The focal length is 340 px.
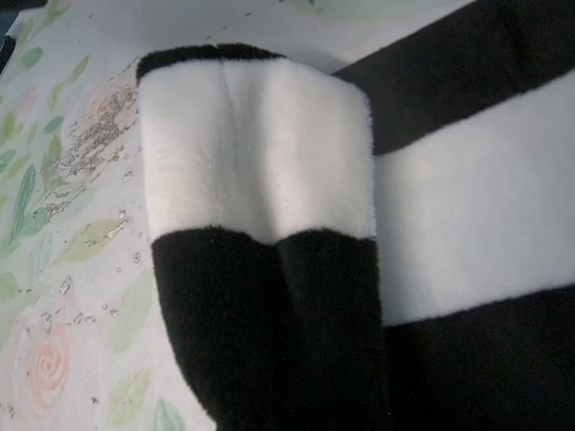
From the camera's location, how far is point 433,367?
0.370 feet

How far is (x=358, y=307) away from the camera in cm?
10.8

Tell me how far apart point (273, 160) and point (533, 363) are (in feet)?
0.307

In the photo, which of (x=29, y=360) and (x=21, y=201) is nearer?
(x=29, y=360)

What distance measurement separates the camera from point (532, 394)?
0.335ft

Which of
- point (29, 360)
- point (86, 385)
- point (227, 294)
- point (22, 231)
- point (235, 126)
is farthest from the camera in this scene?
point (22, 231)

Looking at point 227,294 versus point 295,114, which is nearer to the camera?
point 227,294

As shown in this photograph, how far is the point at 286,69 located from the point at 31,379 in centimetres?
22.9

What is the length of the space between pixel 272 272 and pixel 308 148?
42 millimetres

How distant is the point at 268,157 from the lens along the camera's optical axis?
11.7 centimetres

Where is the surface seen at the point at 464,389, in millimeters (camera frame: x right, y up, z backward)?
(51, -49, -108)

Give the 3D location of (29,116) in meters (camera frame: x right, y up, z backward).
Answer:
(-0.258, 0.093, -0.304)

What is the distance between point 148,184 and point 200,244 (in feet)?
0.089

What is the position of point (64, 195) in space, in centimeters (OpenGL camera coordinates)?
(-17.3, 1.5, -23.8)

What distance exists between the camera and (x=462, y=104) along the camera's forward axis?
0.449 feet

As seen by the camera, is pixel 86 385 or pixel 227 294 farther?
pixel 86 385

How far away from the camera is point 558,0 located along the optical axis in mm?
135

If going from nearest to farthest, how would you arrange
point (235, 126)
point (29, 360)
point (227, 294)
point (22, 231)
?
point (227, 294) → point (235, 126) → point (29, 360) → point (22, 231)

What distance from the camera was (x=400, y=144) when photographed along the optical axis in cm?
14.1

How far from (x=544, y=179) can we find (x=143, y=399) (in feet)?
0.599

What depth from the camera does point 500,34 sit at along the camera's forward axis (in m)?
0.139

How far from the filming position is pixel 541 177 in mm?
121

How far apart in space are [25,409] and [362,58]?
0.268 m
